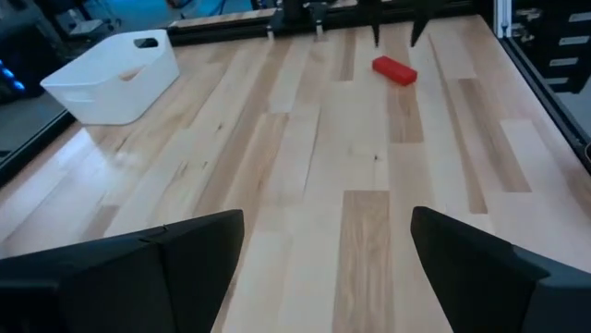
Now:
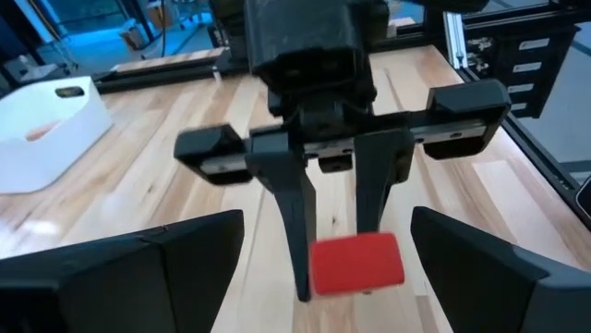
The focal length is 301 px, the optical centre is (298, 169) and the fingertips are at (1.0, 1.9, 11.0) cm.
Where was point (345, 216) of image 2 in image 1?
[386, 156]
